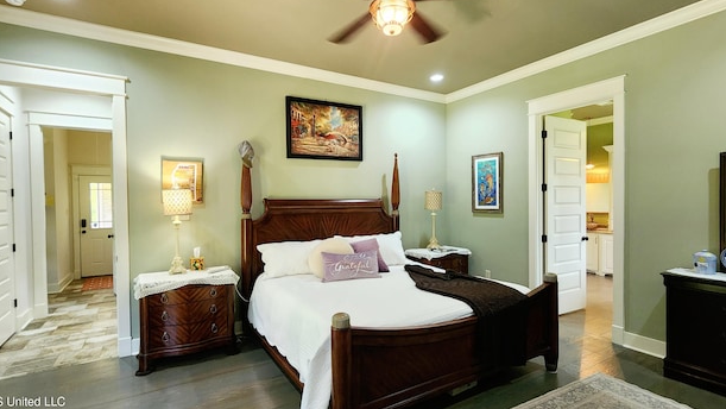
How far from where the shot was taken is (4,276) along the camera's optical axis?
11.9 feet

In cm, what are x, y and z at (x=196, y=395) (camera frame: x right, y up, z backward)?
(-122, -140, -263)

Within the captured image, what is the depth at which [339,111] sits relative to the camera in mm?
4437

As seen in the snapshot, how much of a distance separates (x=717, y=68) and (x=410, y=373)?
337cm

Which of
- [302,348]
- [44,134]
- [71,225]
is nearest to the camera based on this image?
[302,348]

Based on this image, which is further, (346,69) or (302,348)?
(346,69)

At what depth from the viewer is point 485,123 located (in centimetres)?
483

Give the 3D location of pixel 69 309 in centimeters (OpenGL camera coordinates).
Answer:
(-390, -140, -475)

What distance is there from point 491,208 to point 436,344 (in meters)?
2.79

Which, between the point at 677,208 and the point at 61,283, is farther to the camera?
the point at 61,283

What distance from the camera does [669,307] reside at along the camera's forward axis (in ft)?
9.62

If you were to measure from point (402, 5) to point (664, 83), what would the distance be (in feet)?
8.44

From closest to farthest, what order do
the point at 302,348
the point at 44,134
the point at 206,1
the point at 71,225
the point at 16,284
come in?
the point at 302,348
the point at 206,1
the point at 16,284
the point at 44,134
the point at 71,225

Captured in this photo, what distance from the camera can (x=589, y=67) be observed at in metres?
3.71

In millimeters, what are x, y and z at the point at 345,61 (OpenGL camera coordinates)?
(-198, 1578, -4012)

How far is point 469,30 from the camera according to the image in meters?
3.30

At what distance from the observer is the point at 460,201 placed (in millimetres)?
5166

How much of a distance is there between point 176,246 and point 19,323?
2.20m

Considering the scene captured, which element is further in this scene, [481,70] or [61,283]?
[61,283]

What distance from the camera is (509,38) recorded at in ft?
11.4

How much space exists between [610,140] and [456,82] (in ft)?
13.6

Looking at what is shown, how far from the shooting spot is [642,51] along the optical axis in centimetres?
333

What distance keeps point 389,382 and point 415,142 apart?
353cm
